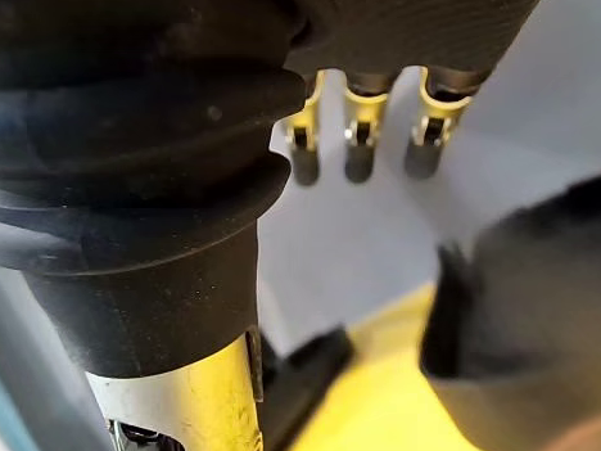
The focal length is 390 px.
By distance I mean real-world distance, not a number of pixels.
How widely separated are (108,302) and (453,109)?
120 millimetres

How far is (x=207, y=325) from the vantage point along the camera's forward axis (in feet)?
0.234

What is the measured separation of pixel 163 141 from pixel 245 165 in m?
0.017

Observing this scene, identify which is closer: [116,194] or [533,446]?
[116,194]

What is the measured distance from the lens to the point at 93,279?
0.062m

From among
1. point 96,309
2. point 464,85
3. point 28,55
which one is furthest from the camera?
point 464,85

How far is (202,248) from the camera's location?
0.199 feet

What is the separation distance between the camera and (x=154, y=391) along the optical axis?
74mm

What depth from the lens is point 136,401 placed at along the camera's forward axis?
7.4cm

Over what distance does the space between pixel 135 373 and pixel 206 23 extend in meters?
0.060

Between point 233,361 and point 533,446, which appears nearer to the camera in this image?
point 233,361

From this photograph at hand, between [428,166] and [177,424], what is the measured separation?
13.6cm

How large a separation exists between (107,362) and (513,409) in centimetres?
16.2

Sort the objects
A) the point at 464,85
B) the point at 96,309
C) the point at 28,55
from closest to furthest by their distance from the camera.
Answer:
the point at 28,55 < the point at 96,309 < the point at 464,85

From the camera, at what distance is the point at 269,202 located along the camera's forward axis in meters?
0.066

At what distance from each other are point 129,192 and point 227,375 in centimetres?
4.3

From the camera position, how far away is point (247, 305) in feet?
0.252

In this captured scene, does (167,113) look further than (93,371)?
No

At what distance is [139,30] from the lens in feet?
0.145

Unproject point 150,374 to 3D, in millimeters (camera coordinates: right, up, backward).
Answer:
(-27, -27, -72)

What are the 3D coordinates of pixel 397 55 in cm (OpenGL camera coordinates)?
(2.2, 3.8, -8.7)

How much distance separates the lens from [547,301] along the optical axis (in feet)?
0.682

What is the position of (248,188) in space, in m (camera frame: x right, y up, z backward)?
(-0.008, 0.006, -0.063)
